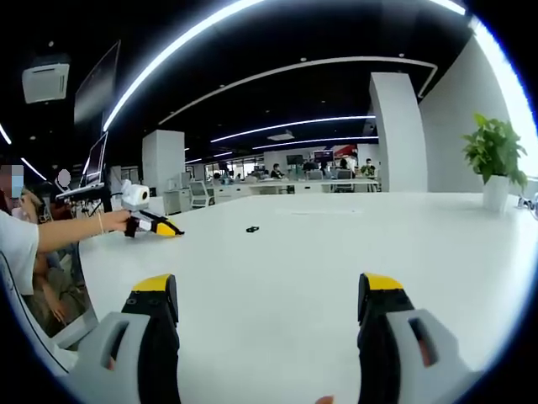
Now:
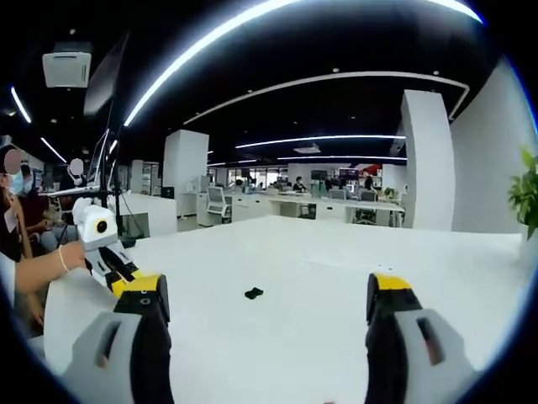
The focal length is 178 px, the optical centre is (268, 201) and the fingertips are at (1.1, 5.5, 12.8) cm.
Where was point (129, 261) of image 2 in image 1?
[161, 215]
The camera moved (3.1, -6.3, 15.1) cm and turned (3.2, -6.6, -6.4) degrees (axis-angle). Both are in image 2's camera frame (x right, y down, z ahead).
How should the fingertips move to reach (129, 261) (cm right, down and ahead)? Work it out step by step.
In image 1: (161, 215)
Lens distortion: too large to triangulate
Depth ≈ 21.4 cm
Right of the camera ≈ -23.2 cm
Down from the camera ≈ 10.0 cm
Offset = (right, down, depth) - fingertips = (-23.2, 10.0, 21.4) - (1.1, 5.5, 12.8) = (-24.3, 4.5, 8.6) cm
Between the fingers? no
